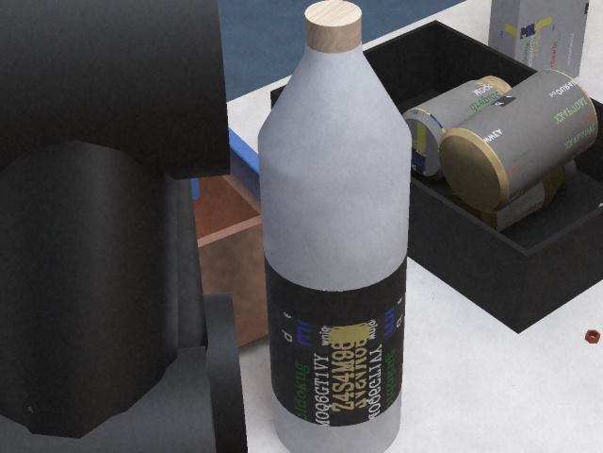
range the bottle at (335,243) to the point at (34,17)	33.5 cm.
the bottle at (335,243) camera range	64.4 cm.
depth to the point at (34,17)	33.1 cm.
farther from viewpoint the can at (517,140) vs the point at (284,144)	The can at (517,140).
greater camera distance (the point at (597,110), the point at (366,380))	The point at (597,110).
the point at (366,380) → the can at (517,140) length	24.6 cm.
distance from camera to the point at (82,112)	33.8 cm.
